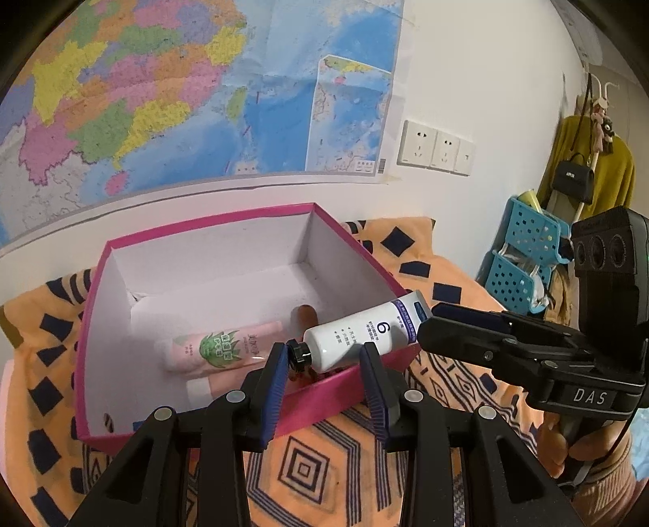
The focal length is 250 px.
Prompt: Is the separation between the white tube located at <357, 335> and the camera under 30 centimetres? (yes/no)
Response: Yes

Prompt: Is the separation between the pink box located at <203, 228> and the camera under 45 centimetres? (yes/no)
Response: Yes

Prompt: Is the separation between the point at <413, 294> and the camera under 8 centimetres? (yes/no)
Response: No

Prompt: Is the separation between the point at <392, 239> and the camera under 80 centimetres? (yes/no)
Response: Yes

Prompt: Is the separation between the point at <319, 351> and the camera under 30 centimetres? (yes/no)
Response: Yes

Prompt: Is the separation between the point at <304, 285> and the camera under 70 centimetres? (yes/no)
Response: Yes

